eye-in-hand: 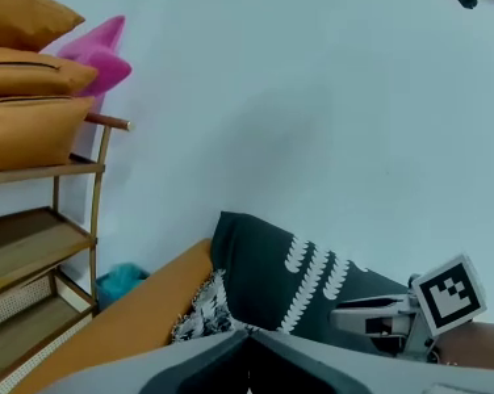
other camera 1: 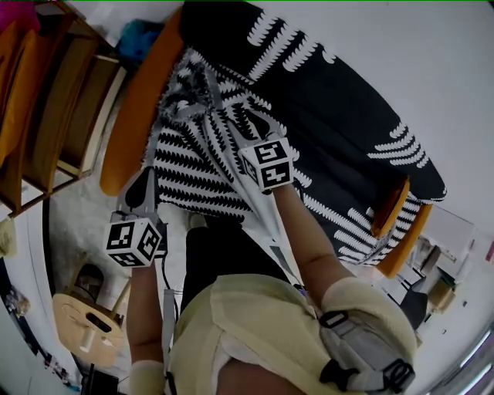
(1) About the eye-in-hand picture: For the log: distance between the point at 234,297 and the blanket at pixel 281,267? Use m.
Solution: roughly 0.156 meters
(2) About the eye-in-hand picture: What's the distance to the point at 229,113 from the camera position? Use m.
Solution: roughly 0.573 meters
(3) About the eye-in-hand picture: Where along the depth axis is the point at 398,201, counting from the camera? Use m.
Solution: roughly 0.493 meters
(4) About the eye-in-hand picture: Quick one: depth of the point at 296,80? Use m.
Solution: roughly 0.533 meters
